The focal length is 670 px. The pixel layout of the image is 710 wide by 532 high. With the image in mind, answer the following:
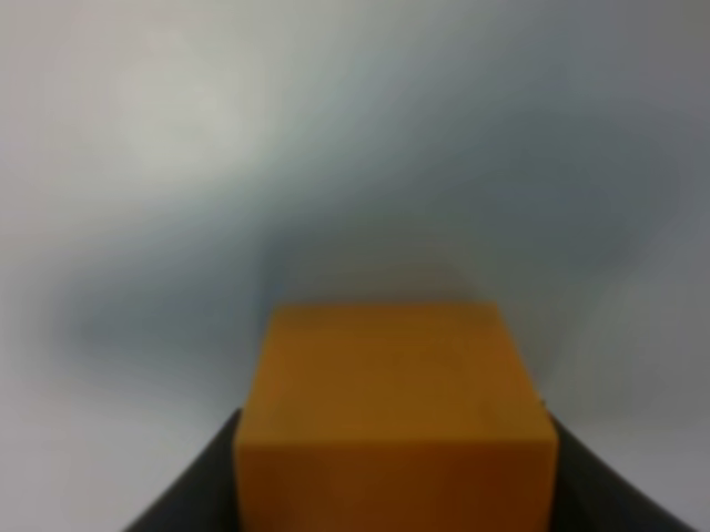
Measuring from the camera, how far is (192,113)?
0.382ft

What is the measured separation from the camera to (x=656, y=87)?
0.116m

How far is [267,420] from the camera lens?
0.101m

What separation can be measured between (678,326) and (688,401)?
19mm

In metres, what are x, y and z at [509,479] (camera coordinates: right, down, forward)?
(0.022, 0.031, 0.099)

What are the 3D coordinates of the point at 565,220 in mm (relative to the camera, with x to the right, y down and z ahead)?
(38, -9, 126)

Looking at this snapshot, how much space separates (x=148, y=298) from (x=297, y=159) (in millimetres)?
40

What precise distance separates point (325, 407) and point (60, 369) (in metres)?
0.063

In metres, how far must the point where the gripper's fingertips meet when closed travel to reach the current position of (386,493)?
0.021

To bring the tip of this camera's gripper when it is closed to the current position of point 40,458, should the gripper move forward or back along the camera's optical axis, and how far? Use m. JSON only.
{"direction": "forward", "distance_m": 0.024}

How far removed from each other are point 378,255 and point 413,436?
0.132 feet

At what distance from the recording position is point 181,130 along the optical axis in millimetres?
117

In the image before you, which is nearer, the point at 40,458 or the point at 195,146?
the point at 195,146

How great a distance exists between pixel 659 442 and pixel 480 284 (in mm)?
44

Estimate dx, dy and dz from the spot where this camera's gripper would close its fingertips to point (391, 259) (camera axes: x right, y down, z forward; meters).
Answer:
(0.004, -0.031, 0.008)

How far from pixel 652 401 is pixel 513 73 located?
0.246 feet

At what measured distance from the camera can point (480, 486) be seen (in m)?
0.099

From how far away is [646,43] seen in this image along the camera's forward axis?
0.113m

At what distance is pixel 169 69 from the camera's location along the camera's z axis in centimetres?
11.3

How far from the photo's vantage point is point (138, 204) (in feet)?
0.402

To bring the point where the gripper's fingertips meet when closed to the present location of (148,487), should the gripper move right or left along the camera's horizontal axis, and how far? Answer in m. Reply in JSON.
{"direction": "left", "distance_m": 0.034}

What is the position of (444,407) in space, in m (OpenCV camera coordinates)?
(0.013, 0.022, 0.104)

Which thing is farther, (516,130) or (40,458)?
(40,458)

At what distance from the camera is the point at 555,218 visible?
4.95 inches

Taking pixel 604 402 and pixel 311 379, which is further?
pixel 604 402
